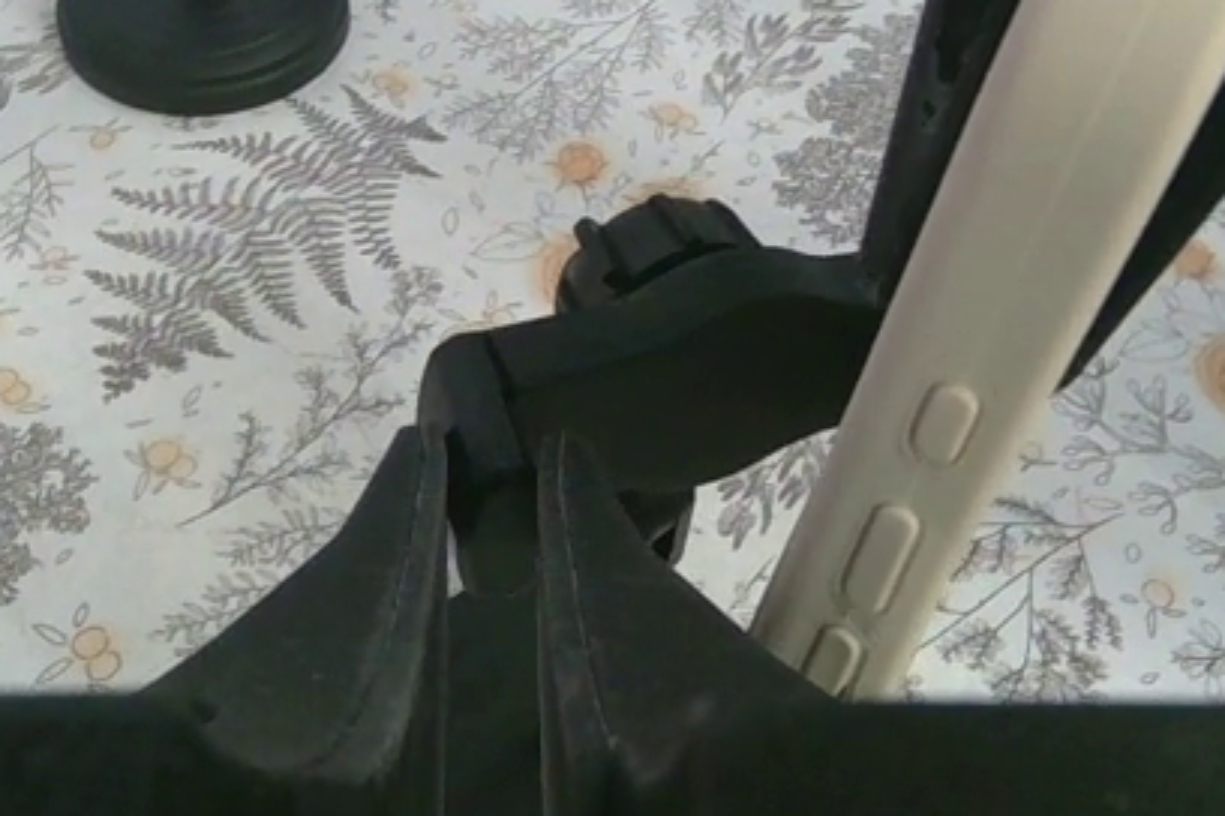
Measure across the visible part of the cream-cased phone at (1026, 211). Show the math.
True size: about 1.3 cm
Opposite edges: (947, 172), (1121, 259)
Apparent size = sqrt((1121 - 947)^2 + (259 - 172)^2) = 195 px
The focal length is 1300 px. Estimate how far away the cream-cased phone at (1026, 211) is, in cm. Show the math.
Depth = focal length * true size / apparent size = 1300 * 1.3 / 195 = 8.7 cm
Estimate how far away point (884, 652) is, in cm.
10.5
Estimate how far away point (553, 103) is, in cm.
49.3
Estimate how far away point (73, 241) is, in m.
0.436
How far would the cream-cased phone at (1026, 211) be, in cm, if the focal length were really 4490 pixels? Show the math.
Depth = focal length * true size / apparent size = 4490 * 1.3 / 195 = 29.9 cm
